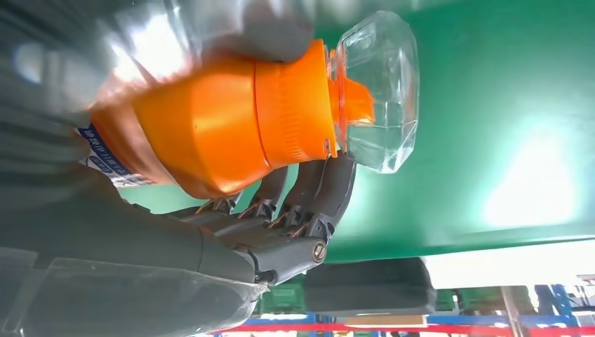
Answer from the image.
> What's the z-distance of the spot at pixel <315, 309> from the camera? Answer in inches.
26.0 inches.
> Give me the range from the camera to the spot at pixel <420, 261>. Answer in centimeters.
61.2 centimeters.
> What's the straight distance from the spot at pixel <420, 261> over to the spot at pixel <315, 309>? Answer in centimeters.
24.8 centimeters.
